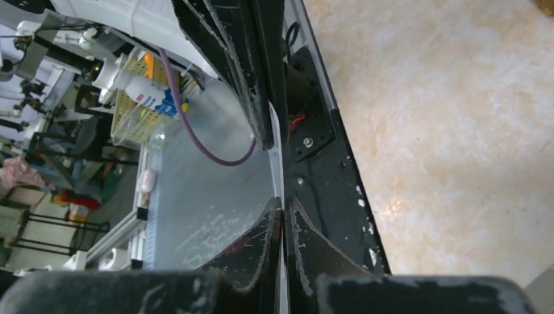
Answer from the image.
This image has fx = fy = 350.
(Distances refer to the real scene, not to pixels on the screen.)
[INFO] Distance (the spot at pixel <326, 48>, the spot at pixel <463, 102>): 25.3 cm
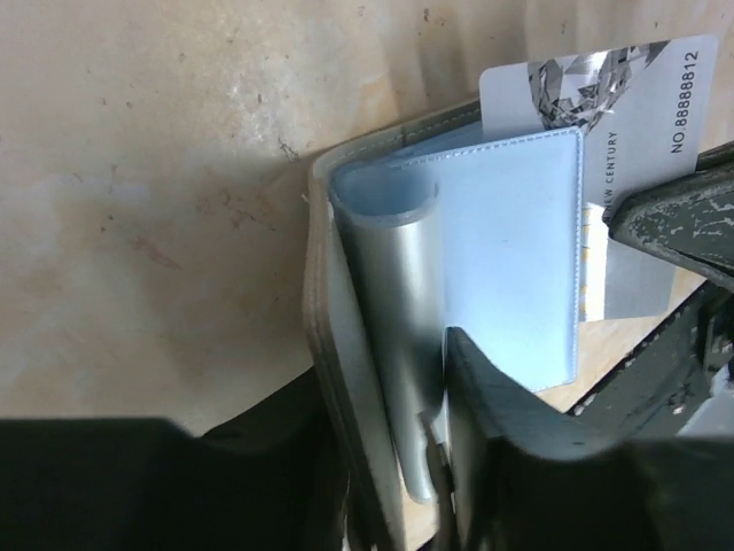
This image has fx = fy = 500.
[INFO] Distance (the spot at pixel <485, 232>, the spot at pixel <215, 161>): 6.9 cm
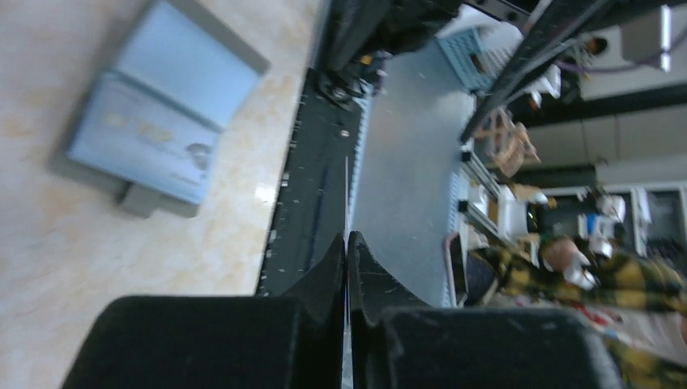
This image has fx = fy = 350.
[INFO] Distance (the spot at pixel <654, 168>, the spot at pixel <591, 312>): 394.5 cm
